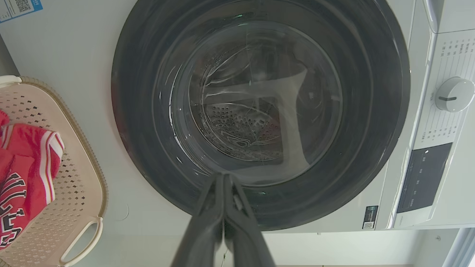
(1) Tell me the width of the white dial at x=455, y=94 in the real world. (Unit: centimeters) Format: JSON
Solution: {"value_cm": 5.6}
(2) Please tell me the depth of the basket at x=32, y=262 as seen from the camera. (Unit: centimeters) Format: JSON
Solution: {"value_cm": 36.8}
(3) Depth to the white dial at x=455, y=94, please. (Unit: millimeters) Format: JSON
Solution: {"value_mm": 347}
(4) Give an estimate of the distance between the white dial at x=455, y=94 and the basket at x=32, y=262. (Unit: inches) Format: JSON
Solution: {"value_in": 28.7}
